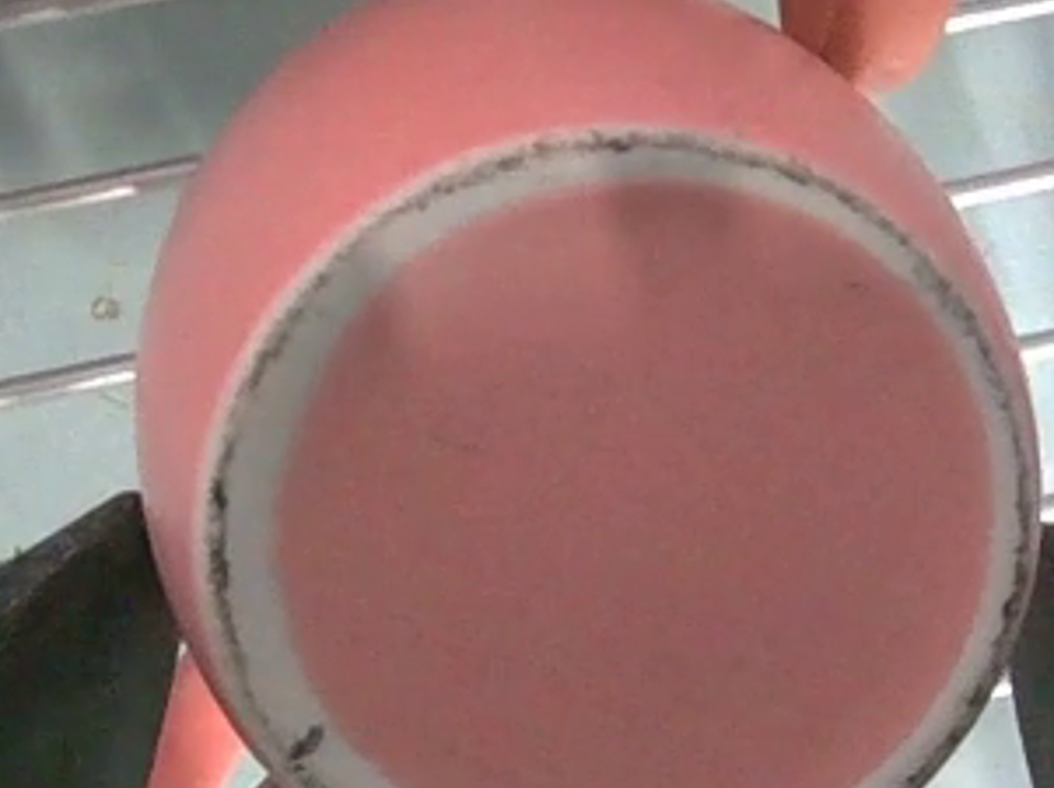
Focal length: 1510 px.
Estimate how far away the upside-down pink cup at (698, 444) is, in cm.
12.3
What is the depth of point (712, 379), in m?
0.119
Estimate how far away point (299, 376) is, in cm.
11.3
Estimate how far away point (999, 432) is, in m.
0.123
